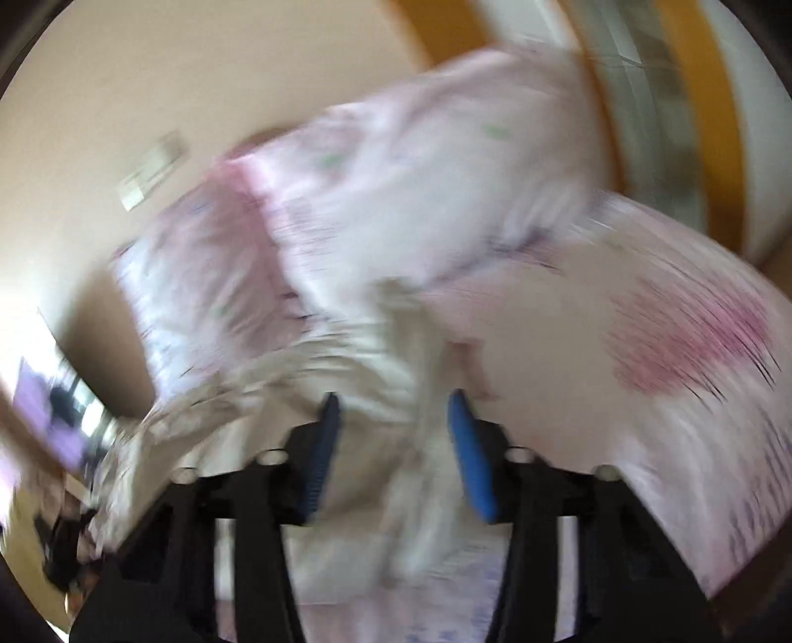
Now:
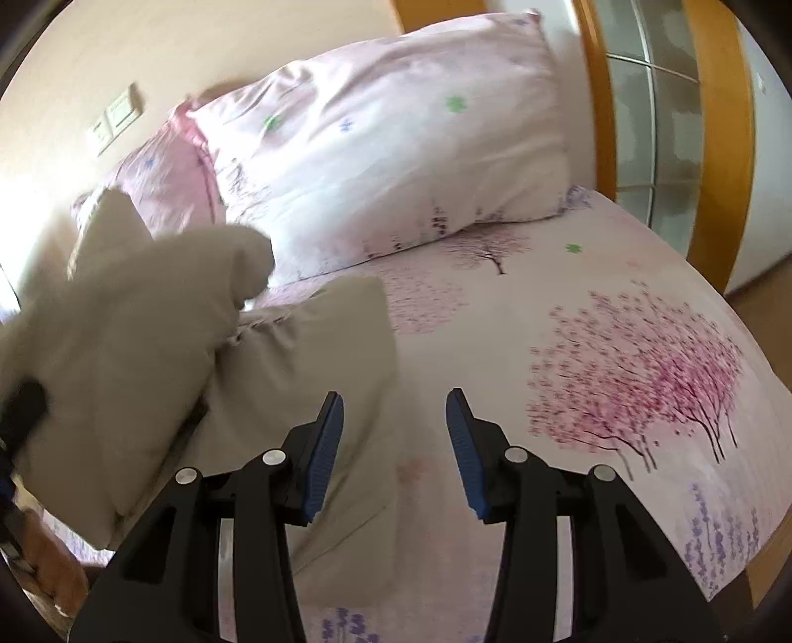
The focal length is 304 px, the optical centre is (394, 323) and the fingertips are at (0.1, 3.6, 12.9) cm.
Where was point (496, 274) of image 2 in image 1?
[550, 277]
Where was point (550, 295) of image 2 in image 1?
[601, 289]
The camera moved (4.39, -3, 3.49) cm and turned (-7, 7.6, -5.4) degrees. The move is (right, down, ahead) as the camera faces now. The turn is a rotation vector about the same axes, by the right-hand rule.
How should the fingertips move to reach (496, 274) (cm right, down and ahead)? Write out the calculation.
Same point in image 1: (550, 277)
Lens distortion: too large to triangulate
Depth by eye ≈ 32.8 cm
Right of the camera ≈ 11.5 cm
Down from the camera ≈ -5.5 cm
From the fingertips = (right, down, depth) − fingertips = (11.5, -5.5, 32.8) − (0.1, 3.6, 12.9) = (11.4, -9.1, 19.9) cm
Between the fingers? no
